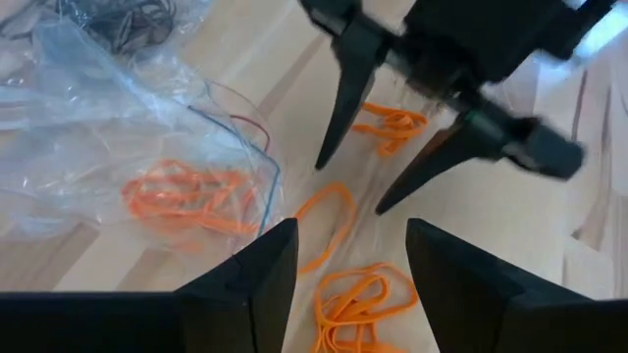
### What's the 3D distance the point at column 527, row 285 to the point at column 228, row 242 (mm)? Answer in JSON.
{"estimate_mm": 180}

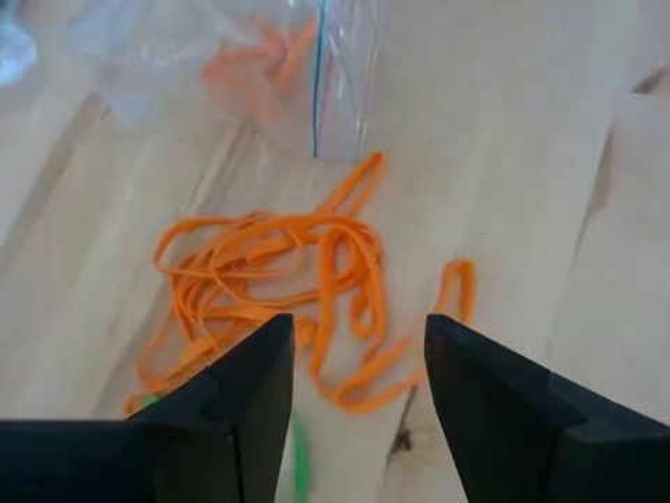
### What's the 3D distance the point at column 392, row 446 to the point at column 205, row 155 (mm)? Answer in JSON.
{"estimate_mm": 167}

